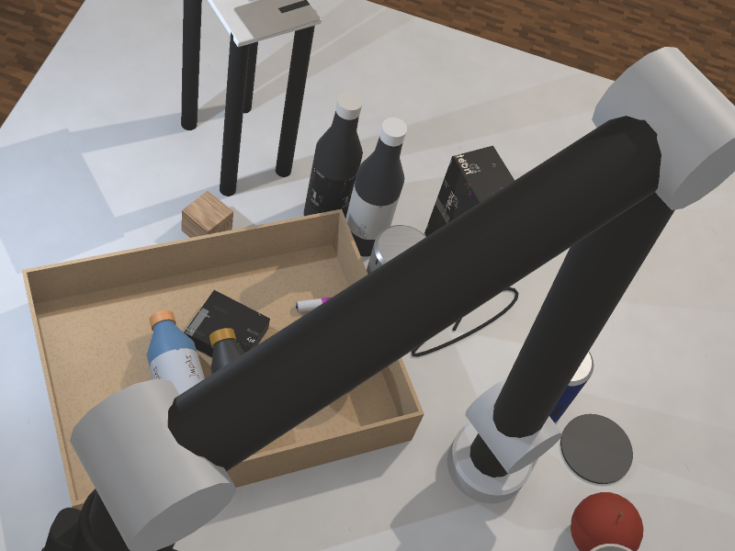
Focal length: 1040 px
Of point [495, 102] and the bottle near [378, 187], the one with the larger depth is point [495, 102].
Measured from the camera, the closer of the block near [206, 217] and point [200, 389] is point [200, 389].
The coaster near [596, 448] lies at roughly 130 cm from the camera.
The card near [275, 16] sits 120 cm from the camera.
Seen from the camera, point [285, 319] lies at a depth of 133 cm.
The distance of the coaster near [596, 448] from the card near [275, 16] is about 65 cm.
